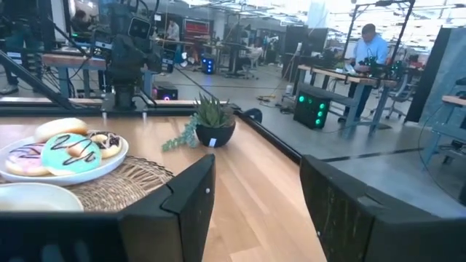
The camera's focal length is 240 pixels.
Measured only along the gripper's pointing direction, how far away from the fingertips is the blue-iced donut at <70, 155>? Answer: Roughly 233 mm.
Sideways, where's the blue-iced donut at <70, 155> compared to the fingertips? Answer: 266 mm left.
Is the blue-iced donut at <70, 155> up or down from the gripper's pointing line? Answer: Down.
